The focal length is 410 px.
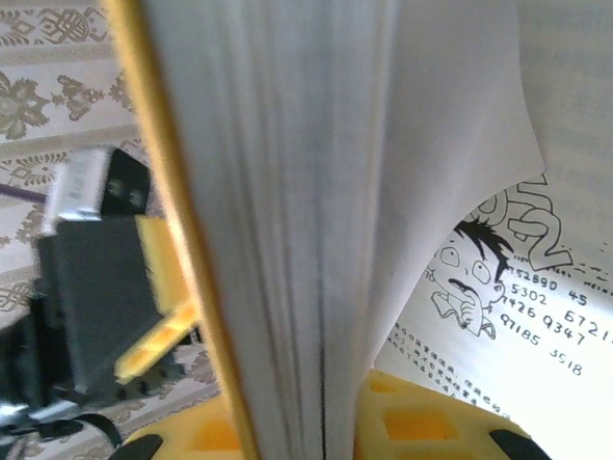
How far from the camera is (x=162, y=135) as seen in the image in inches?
1.76

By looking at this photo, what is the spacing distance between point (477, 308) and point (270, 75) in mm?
122

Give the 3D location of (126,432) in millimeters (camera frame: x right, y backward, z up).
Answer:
(-279, -630, -314)

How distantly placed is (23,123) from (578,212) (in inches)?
20.41

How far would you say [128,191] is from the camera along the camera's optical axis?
0.227 m

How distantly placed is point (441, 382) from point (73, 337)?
0.141 meters

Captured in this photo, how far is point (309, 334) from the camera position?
54 millimetres

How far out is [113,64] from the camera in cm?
46.5

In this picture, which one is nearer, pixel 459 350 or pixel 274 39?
pixel 274 39

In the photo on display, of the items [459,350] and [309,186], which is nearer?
[309,186]

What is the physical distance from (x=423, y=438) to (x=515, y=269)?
0.072 metres

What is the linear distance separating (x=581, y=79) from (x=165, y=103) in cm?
9.4

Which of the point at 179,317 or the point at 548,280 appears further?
the point at 179,317

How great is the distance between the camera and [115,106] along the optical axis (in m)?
0.479

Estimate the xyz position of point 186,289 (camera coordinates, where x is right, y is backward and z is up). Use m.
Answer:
(-0.039, -0.133, -0.019)

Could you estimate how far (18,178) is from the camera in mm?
455

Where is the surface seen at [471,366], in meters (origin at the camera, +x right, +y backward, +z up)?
(0.062, -0.151, -0.052)

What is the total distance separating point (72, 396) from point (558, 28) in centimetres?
18.6

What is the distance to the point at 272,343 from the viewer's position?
0.052 meters

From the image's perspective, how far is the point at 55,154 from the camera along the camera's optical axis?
1.527 ft

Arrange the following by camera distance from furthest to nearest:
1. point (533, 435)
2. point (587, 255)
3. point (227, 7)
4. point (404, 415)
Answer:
1. point (533, 435)
2. point (587, 255)
3. point (404, 415)
4. point (227, 7)

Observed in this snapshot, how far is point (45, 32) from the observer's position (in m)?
0.426

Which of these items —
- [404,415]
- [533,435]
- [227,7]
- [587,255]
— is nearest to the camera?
[227,7]
